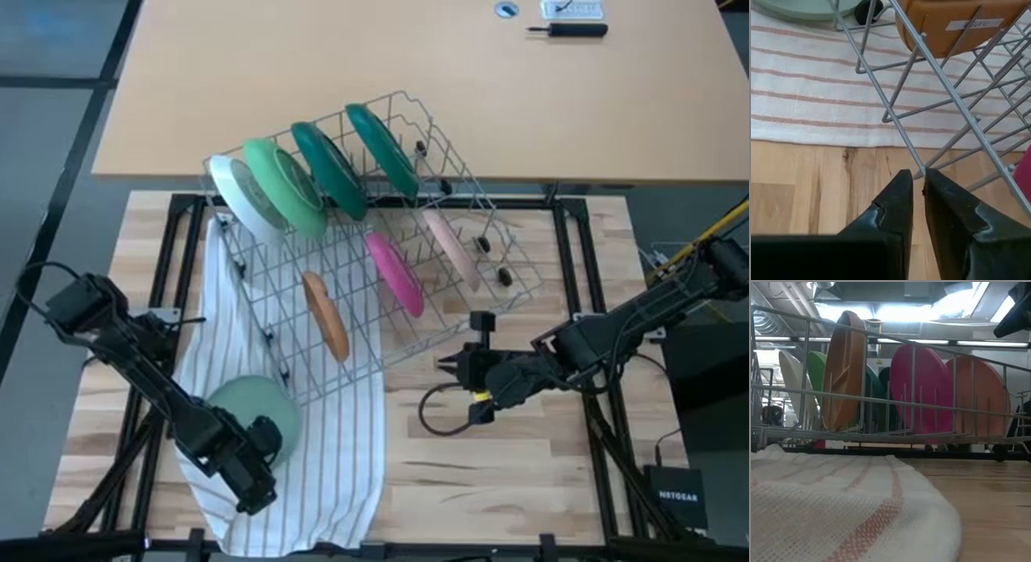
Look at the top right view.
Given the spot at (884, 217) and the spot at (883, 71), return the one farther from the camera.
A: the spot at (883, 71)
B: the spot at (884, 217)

A

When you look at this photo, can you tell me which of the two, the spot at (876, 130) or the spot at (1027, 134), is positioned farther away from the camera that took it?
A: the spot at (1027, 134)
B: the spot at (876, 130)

A

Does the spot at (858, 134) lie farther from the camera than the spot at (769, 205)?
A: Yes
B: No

A

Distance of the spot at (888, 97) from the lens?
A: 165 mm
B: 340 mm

B

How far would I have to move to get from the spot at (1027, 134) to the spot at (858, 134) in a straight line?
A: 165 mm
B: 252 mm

B

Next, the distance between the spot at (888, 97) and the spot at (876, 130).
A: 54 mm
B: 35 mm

A

